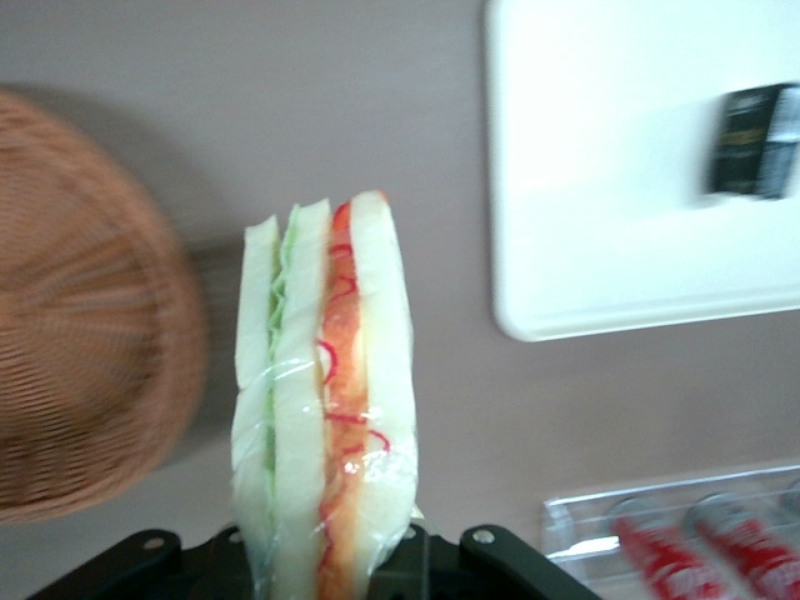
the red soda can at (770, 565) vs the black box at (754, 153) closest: the black box
